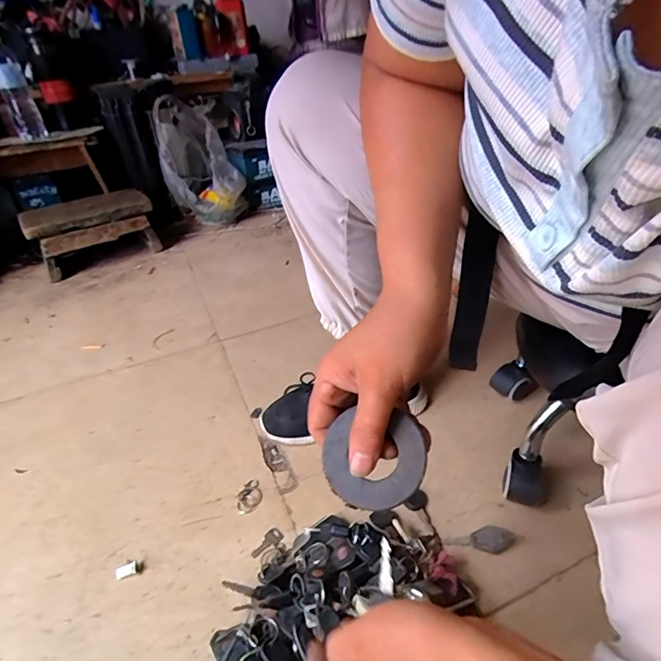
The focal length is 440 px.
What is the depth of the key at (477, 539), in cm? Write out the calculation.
Edge pixels: (446, 538), (506, 550)
Actual size: about 6.9 cm
Size in the image = sqrt((506 - 446)^2 + (550 - 538)^2) = 61 px
Depth = focal length * actual size / size in the image = 440 * 6.9 / 61 = 49.8 cm
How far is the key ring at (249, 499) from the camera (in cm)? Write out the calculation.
Edge pixels: (259, 484), (238, 511)
Actual size: about 4.5 cm
Size in the image = sqrt((259 - 238)^2 + (511 - 484)^2) = 34 px
Depth = focal length * actual size / size in the image = 440 * 4.5 / 34 = 58.2 cm
